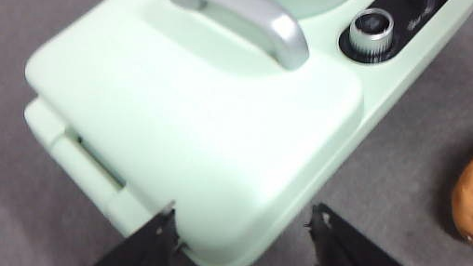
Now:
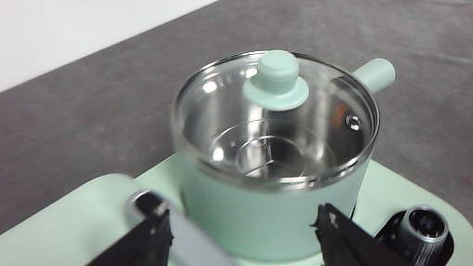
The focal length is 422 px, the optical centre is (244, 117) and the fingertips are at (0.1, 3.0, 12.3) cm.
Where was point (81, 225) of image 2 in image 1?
[137, 5]
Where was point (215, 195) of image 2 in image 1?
out of view
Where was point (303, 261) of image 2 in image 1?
[324, 13]
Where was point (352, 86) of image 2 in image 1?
out of view
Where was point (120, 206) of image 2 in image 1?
out of view
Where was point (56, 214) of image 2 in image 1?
[115, 2]
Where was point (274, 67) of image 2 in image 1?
out of view
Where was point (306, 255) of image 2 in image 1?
[328, 8]
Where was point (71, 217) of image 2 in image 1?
[127, 1]
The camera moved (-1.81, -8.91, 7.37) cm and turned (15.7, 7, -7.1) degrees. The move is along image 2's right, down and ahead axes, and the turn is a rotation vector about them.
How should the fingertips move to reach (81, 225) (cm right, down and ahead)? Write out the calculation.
Same point in image 1: (137, 5)
Lens distortion: small
With the camera's turn undone = (137, 5) rotated by (-15.7, -7, 7.1) degrees = (93, 106)
Shift in y = 106 - 225 = -119 px
Pixels from centre = 106 - 117 = -11 px
Depth = (focal length * move down - pixels from centre * move ahead) / shift = (422 * (-8.91) - (-11) * 7.37) / (-119) = (-3760.02 - (-81.07)) / (-119) = -3678.95 / (-119) = 30.9 cm
Right of the camera = (x - centre x) * depth / focal length = (81 - 244) * 30.9 / 422 = -11.9 cm
Down from the camera = (y - centre y) * depth / focal length = (225 - 117) * 30.9 / 422 = 7.9 cm
From the fingertips = (right, down, depth) - fingertips = (-11.9, 7.9, 30.9) - (0.1, 3.0, 12.3) = (-12.0, 4.9, 18.6) cm
Between the fingers? no
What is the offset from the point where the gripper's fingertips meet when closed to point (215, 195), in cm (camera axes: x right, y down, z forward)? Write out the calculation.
Same point in image 1: out of view, so can't triangulate
Depth ≈ 29.1 cm
Right of the camera = (x - centre x) * depth / focal length = (215 - 244) * 29.1 / 422 = -2.0 cm
Down from the camera = (y - centre y) * depth / focal length = (195 - 117) * 29.1 / 422 = 5.4 cm
From the fingertips = (right, down, depth) - fingertips = (-2.0, 5.4, 29.1) - (0.1, 3.0, 12.3) = (-2.1, 2.4, 16.8) cm
Between the fingers? no
